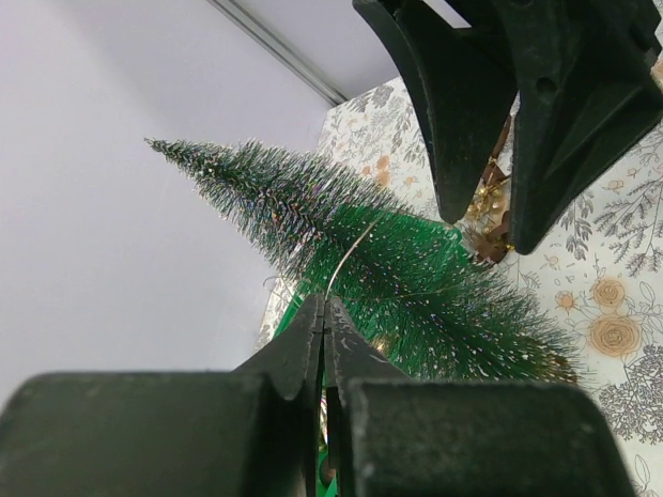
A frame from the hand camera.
| the point at (x=118, y=51) camera depth | 0.67 metres |
| the point at (x=403, y=182) or the point at (x=567, y=299) nearer camera | the point at (x=567, y=299) |
| camera depth of the point at (x=78, y=460) | 0.03 metres |
| the point at (x=474, y=73) depth (from camera) | 0.20 metres |
